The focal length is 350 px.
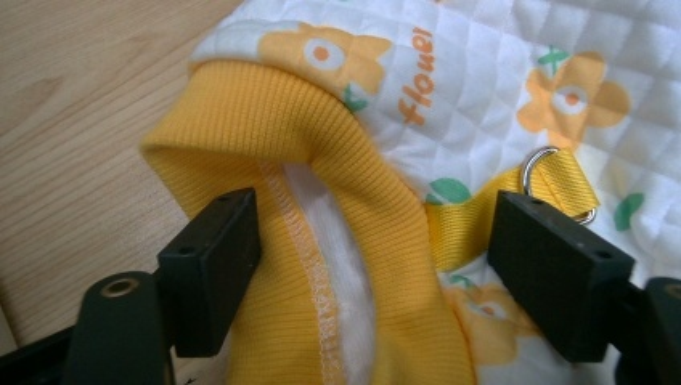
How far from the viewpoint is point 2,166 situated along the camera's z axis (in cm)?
11.5

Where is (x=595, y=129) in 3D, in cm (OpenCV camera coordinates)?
(7.7, -1.9, 10.5)

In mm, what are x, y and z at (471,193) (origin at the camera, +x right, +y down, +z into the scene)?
(35, 0, 94)

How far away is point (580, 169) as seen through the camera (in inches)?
4.11

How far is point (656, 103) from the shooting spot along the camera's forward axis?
9.5 centimetres

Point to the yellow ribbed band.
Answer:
[386, 236]

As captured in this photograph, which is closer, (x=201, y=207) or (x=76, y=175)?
(x=201, y=207)

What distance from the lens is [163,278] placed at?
0.06 metres

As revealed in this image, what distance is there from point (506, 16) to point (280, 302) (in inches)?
4.20

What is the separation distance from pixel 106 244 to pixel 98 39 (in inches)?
3.15

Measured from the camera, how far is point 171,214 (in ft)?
0.36

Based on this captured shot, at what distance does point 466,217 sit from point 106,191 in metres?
0.11

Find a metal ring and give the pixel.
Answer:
(527, 174)

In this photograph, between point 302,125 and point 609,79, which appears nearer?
point 302,125

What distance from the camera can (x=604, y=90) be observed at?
0.335 ft

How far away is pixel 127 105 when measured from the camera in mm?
122

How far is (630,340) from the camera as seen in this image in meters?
0.06

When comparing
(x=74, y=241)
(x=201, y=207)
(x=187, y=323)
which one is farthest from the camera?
(x=74, y=241)

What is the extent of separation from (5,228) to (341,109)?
0.11 m
